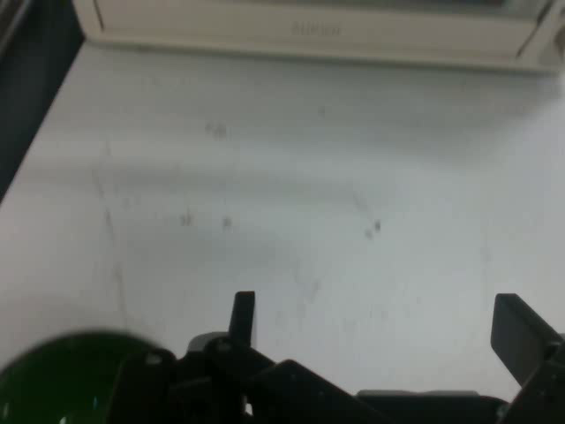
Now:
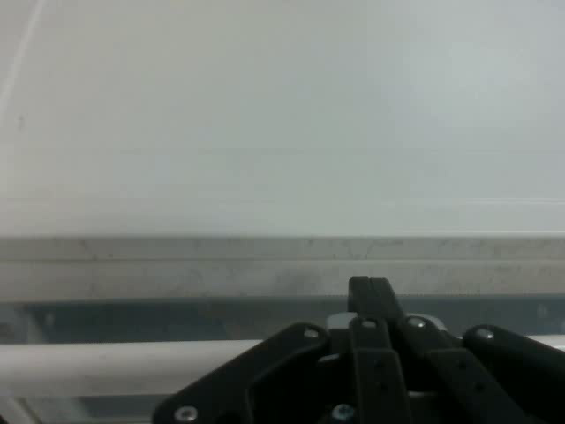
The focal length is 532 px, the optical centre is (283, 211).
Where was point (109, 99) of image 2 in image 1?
out of view
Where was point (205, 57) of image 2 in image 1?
out of view
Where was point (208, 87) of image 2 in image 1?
out of view
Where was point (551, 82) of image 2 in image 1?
out of view
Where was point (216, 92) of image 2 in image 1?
out of view
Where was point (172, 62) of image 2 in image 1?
out of view
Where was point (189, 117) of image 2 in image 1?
out of view
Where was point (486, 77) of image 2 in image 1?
out of view
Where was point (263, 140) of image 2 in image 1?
out of view
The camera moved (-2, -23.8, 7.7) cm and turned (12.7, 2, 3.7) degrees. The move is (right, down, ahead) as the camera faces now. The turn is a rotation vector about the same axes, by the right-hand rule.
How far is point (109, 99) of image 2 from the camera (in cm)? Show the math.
Same point in image 1: out of view, so can't triangulate
Depth ≈ 28.7 cm
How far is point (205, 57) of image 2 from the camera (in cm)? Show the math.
Same point in image 1: out of view, so can't triangulate
Depth ≈ 31.5 cm
